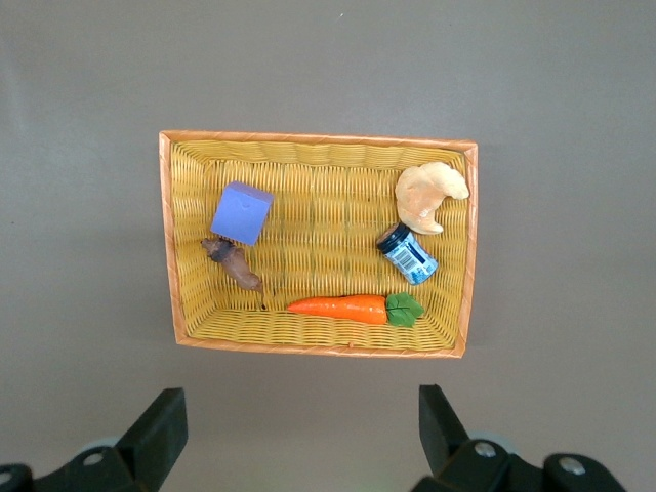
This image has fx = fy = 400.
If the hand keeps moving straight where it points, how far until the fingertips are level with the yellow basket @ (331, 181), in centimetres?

39.9 cm along the approach axis.

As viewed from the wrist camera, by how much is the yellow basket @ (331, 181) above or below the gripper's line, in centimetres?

A correction of 10.5 cm up.

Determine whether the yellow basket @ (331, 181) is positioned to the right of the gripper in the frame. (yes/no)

yes

